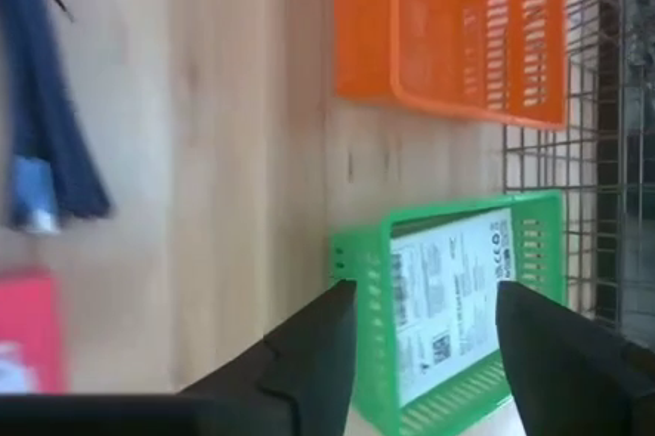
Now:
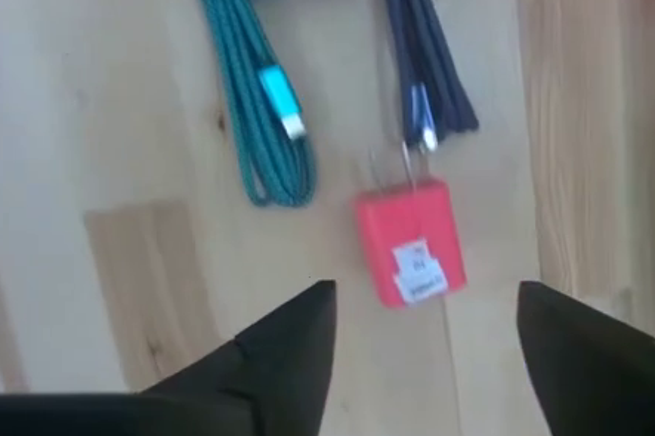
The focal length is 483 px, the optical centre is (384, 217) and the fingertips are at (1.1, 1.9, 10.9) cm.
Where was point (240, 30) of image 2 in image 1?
out of view
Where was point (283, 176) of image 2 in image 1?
out of view
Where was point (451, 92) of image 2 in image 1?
[77, 172]
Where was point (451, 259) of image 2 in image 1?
[48, 362]
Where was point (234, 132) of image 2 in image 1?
out of view
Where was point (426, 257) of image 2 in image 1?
[8, 365]
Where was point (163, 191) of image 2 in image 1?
out of view
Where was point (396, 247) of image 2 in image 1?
out of view
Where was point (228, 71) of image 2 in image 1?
out of view
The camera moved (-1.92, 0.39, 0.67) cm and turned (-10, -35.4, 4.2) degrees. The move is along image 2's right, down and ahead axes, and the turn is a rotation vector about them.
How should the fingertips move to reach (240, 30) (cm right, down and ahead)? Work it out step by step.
In image 1: out of view, so can't triangulate
Estimated depth: about 16.7 cm
Right of the camera = (x - centre x) * depth / focal length = (240 - 384) * 16.7 / 483 = -5.0 cm
Down from the camera = (y - centre y) * depth / focal length = (30 - 217) * 16.7 / 483 = -6.5 cm
From the fingertips = (right, down, depth) - fingertips = (-5.0, -6.5, 16.7) - (1.1, 1.9, 10.9) = (-6.1, -8.4, 5.8) cm
Between the fingers? no
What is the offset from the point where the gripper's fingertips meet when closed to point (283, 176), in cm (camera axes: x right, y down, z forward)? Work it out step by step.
In image 1: out of view, so can't triangulate
Estimated depth: about 17.6 cm
Right of the camera = (x - centre x) * depth / focal length = (283 - 384) * 17.6 / 483 = -3.7 cm
Down from the camera = (y - centre y) * depth / focal length = (176 - 217) * 17.6 / 483 = -1.5 cm
From the fingertips = (right, down, depth) - fingertips = (-3.7, -1.5, 17.6) - (1.1, 1.9, 10.9) = (-4.8, -3.4, 6.7) cm
Between the fingers? no
